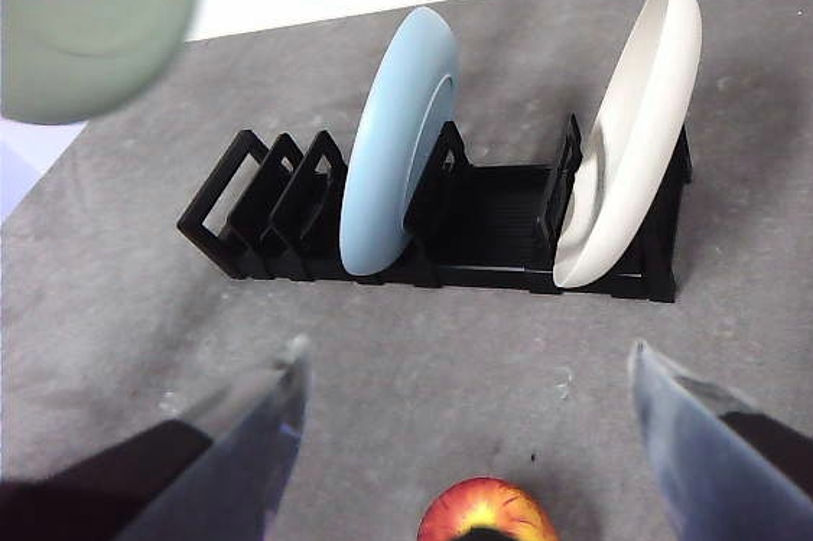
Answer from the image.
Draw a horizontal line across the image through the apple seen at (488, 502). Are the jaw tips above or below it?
Above
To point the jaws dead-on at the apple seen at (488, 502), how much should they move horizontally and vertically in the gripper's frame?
Right 0.8 centimetres, down 17.6 centimetres
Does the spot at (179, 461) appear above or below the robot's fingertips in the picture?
Below
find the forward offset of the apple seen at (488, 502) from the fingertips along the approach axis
Around 14.6 centimetres
